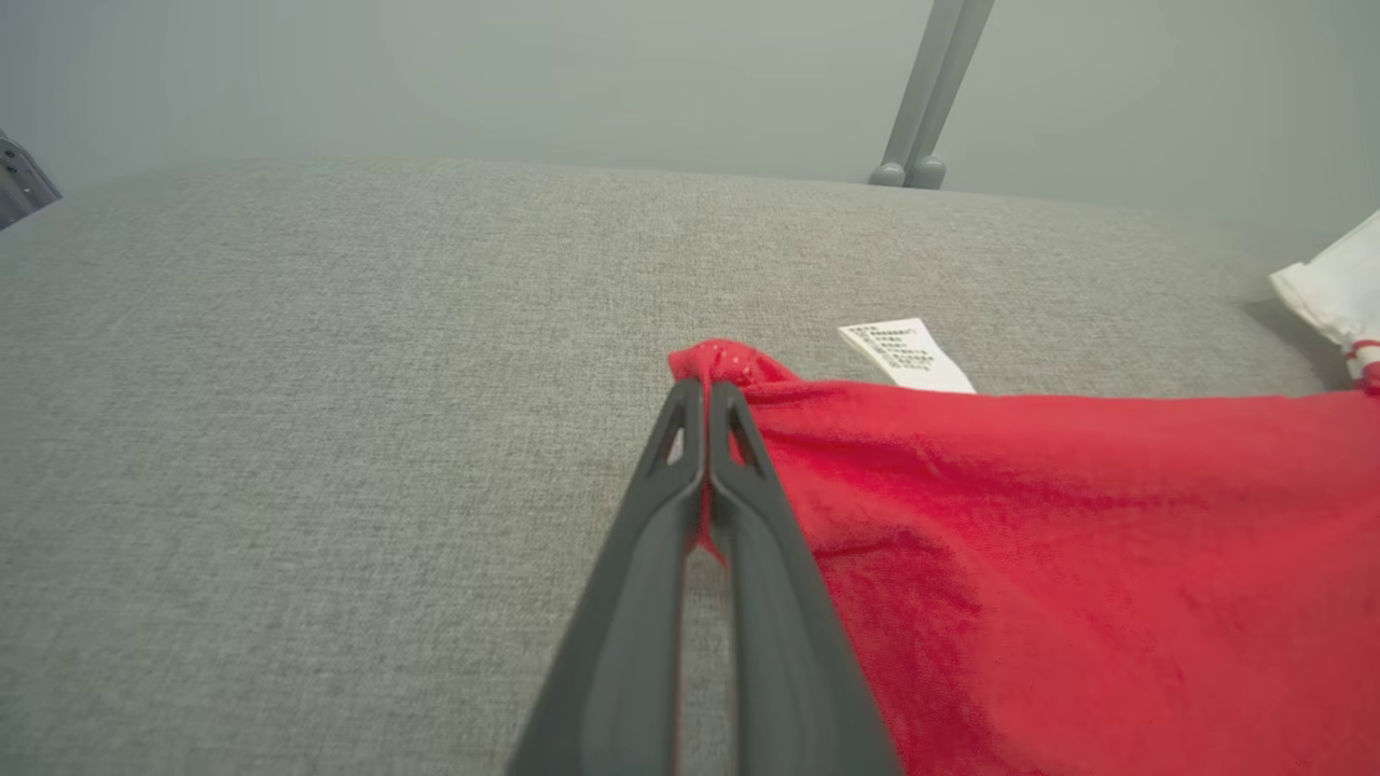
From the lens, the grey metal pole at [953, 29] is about 49.1 centimetres away.
